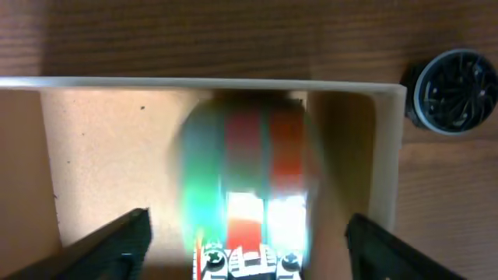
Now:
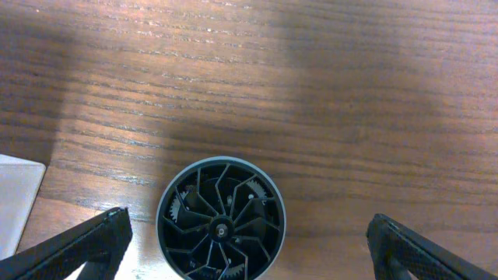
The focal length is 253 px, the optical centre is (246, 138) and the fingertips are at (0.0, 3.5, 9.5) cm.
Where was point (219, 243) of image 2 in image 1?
[473, 101]
